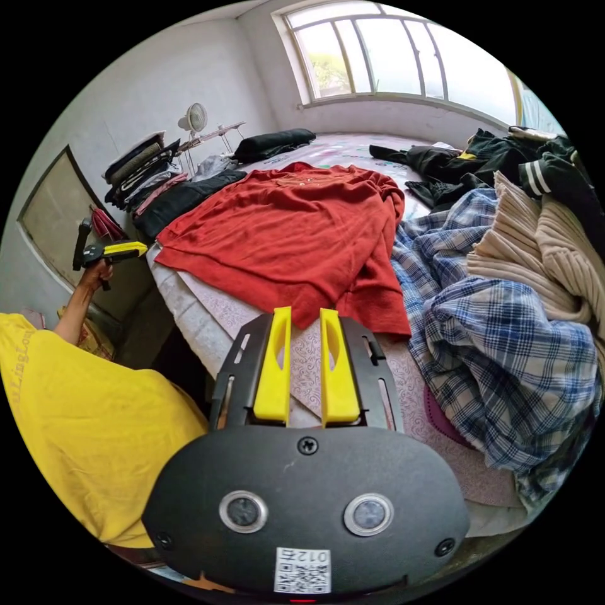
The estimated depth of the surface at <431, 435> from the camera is 13.1 centimeters.
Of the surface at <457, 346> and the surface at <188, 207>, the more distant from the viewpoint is the surface at <188, 207>.
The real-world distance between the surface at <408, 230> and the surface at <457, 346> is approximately 24.4 centimeters.
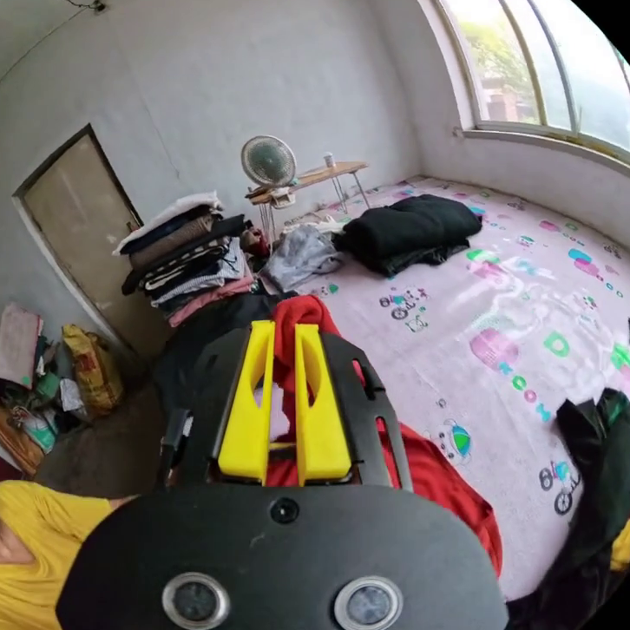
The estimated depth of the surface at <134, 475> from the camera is 128.8 centimeters.
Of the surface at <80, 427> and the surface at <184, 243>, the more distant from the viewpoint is the surface at <80, 427>.
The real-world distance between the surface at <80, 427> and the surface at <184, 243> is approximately 279.7 centimeters.
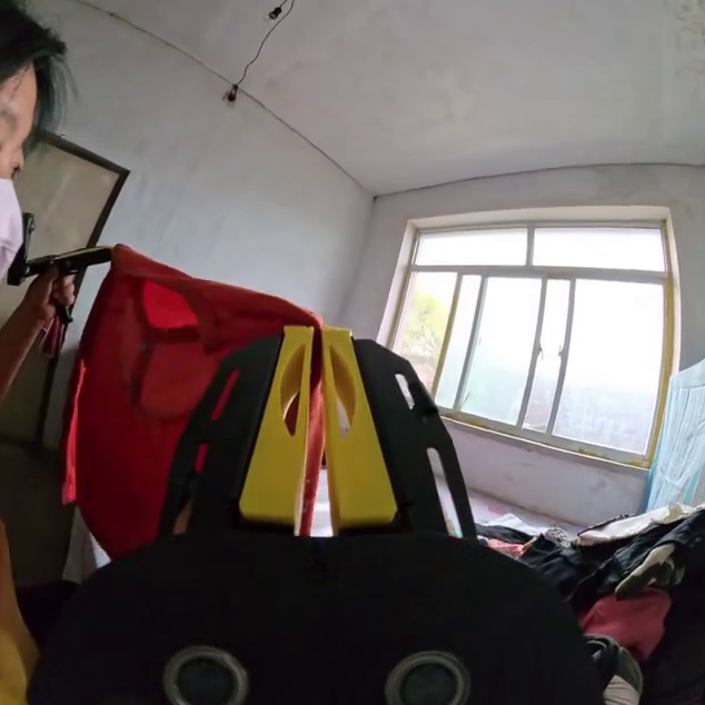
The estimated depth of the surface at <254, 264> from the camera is 278.4 centimeters.
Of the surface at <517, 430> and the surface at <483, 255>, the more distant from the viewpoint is the surface at <483, 255>.
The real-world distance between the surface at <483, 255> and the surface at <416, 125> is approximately 145.1 centimeters.
